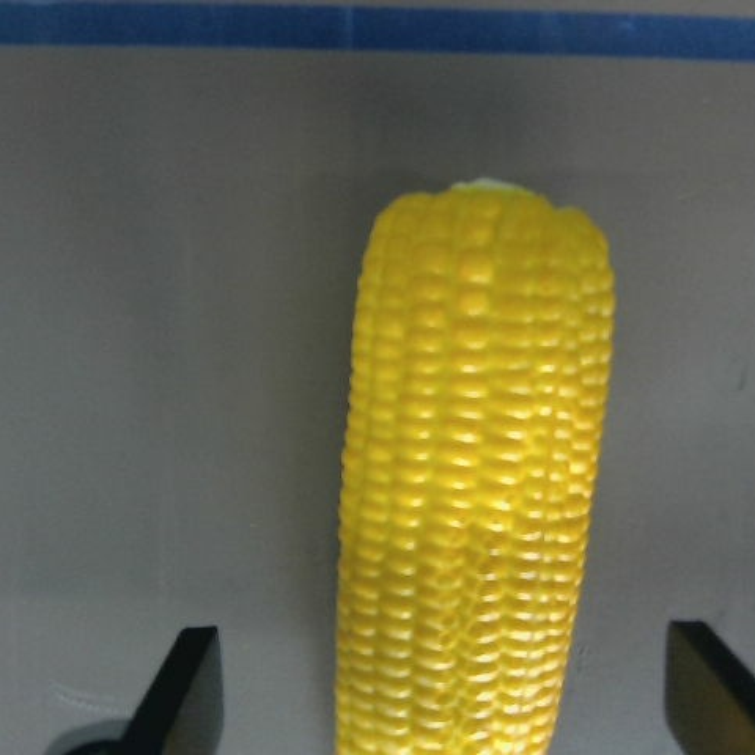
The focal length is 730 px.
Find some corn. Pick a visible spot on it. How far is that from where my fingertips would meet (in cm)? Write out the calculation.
Where the fingertips would meet: pixel (436, 641), depth ≈ 16.0 cm
Corn: pixel (486, 305), depth ≈ 12.6 cm
Forward = object depth - fingertip depth = 12.6 - 16.0 = -3.4 cm
Right of the fingertips ≈ 0.6 cm
Down from the fingertips ≈ -7.1 cm
Total distance = √(forward² + right² + down²) = √((-3.4)² + 0.6² + (-7.1)²) = 7.9 cm
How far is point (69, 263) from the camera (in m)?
0.17
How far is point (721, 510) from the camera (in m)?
0.18
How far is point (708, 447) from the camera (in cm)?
17.7
